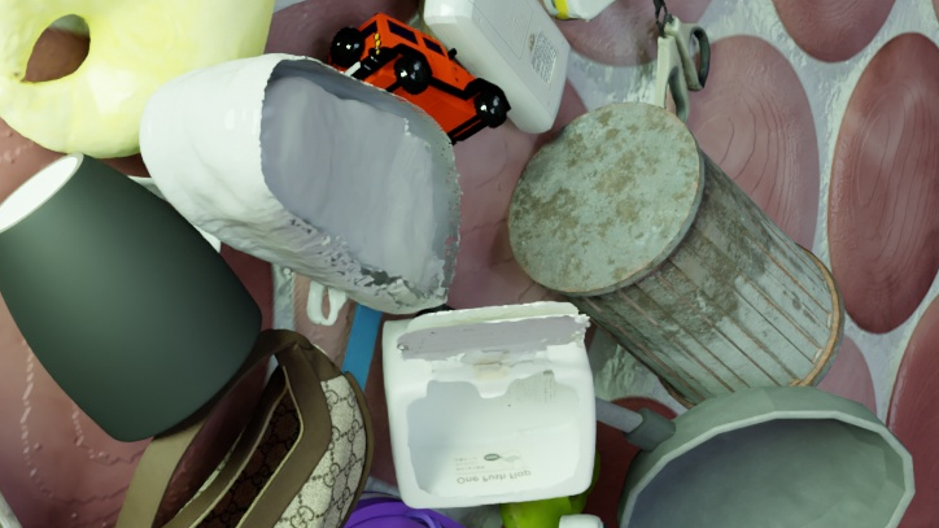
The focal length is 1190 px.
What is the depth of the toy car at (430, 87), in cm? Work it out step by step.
Edge pixels: (343, 27), (498, 126)
Real span across the view ≈ 9.4 cm
Span in the image = √((498 - 343)² + (126 - 27)²) = 184 px
Depth = focal length × real span / span in the image = 1190 × 9.4 / 184 = 60.8 cm
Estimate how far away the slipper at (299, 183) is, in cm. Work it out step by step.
Edge pixels: (144, 108), (458, 246)
Real span across the view ≈ 15.7 cm
Span in the image = √((458 - 144)² + (246 - 108)²) = 343 px
Depth = focal length × real span / span in the image = 1190 × 15.7 / 343 = 54.5 cm
